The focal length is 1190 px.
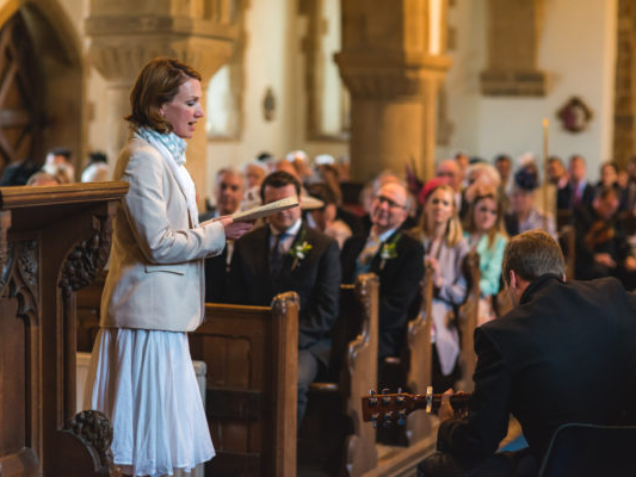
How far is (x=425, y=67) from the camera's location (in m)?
10.9

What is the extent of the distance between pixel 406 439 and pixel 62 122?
7786 millimetres

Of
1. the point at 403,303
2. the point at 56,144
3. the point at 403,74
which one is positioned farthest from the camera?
the point at 56,144

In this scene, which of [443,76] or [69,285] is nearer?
[69,285]

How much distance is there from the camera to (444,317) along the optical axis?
7.05 m

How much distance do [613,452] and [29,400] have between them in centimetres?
153

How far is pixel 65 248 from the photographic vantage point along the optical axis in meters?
3.15

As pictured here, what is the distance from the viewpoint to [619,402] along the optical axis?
3.45 m

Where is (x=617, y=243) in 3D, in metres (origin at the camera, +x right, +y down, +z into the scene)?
(2.90, 0.05, 11.49)

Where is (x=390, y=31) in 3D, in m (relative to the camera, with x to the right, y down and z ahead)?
(0.66, -1.88, 10.81)

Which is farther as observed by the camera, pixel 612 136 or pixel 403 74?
pixel 612 136

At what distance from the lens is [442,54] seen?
11300 millimetres

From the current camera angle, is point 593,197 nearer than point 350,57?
No

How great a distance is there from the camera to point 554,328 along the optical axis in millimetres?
3347

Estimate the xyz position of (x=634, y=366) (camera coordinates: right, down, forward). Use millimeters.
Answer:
(920, 373, 3457)

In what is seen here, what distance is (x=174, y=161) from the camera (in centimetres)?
373

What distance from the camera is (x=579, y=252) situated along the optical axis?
36.1ft

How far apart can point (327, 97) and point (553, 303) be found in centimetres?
1520

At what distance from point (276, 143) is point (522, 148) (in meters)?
3.56

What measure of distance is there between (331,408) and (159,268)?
8.78 feet

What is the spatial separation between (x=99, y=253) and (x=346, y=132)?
15320mm

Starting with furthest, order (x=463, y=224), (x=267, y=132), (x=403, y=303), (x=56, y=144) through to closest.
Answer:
1. (x=267, y=132)
2. (x=56, y=144)
3. (x=463, y=224)
4. (x=403, y=303)

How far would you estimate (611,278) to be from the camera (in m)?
3.67
